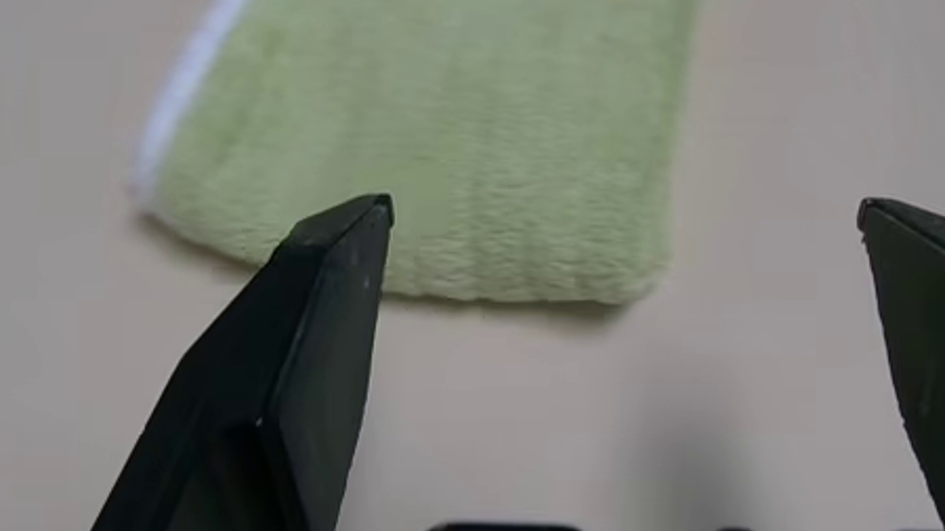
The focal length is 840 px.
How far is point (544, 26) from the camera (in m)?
0.242
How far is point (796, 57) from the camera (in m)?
0.278
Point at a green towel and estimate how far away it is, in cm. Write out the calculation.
Location: (452, 28)
Edge pixels: (211, 14), (684, 76)
Size in pixels = √((684 − 211)² + (76 − 14)²) = 477 px
Actual size ≈ 14.3 cm
Depth = focal length × actual size / size in pixels = 840 × 14.3 / 477 = 25.2 cm
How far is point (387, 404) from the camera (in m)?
0.188
